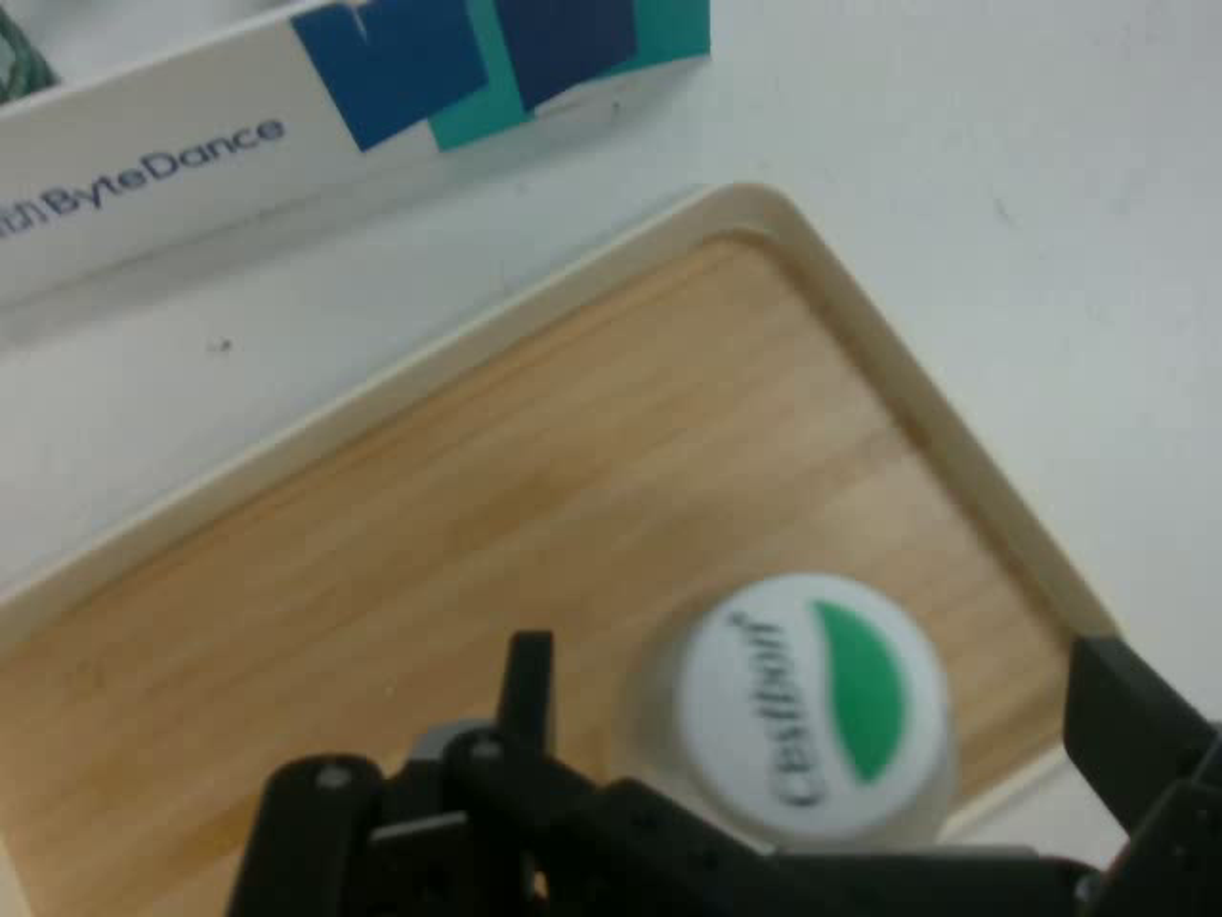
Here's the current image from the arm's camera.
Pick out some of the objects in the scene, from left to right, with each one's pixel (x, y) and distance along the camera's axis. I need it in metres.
- white cardboard box: [241, 123], 0.344 m
- wooden tray: [707, 404], 0.350 m

